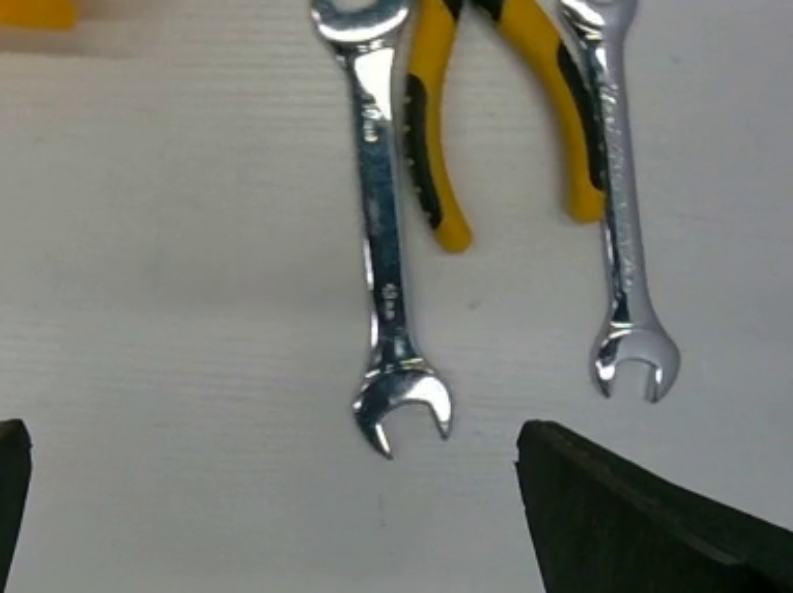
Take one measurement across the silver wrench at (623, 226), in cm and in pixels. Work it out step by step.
True size ≈ 12.0 cm
Endpoints: (602, 3), (636, 360)
Apparent size = √((636 − 602)² + (360 − 3)²) = 359 px
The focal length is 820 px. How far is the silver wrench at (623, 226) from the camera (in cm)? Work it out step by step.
Distance from the camera = focal length × true size ÷ apparent size = 820 × 12.0 ÷ 359 = 27.4 cm
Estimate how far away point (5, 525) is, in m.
0.137
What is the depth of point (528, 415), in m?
0.291
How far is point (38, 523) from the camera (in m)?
0.308
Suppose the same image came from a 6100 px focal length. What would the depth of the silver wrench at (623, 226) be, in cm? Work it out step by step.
Distance from the camera = focal length × true size ÷ apparent size = 6100 × 12.0 ÷ 359 = 203.9 cm
